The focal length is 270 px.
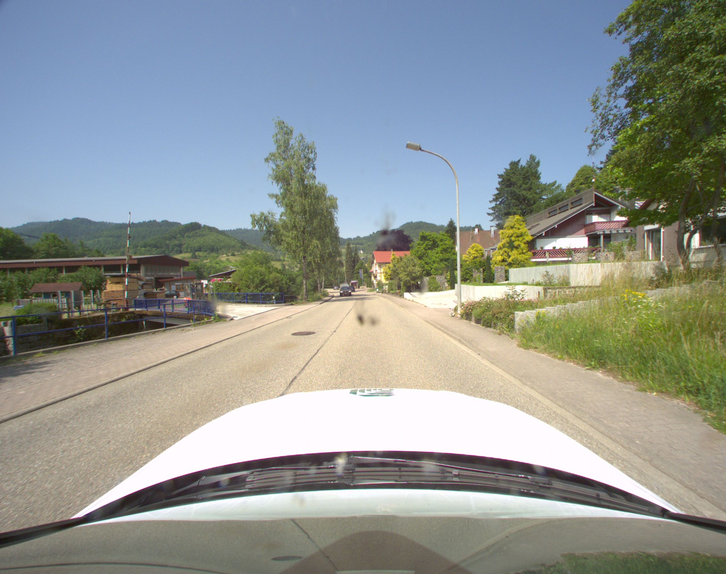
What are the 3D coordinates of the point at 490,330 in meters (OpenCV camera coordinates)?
(3.67, 1.32, 8.14)

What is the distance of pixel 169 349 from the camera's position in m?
7.50

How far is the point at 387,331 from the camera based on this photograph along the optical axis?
926cm

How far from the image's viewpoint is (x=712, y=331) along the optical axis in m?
3.70

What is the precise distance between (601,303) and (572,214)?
29.1 metres

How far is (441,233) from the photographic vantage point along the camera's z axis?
40951mm

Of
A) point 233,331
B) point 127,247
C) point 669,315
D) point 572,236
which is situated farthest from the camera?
point 572,236

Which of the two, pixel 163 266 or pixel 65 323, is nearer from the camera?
pixel 65 323

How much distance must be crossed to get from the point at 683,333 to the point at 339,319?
10675mm

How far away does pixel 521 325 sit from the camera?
709cm

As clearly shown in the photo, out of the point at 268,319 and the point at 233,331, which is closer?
the point at 233,331

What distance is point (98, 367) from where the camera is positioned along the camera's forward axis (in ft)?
19.5

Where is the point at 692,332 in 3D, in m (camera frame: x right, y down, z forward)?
(4.81, 0.69, 4.03)

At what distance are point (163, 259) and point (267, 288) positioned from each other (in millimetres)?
52234

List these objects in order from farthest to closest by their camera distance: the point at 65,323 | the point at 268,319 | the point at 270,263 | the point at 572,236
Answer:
the point at 270,263, the point at 572,236, the point at 65,323, the point at 268,319

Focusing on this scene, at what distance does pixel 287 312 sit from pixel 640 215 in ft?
63.2

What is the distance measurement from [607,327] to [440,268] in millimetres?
32664

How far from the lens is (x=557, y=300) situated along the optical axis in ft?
23.0

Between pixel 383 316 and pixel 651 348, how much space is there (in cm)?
1044

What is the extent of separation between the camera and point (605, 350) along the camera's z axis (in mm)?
4518

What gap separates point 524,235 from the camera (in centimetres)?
2889

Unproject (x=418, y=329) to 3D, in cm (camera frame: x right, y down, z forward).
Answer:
(176, 152, 946)
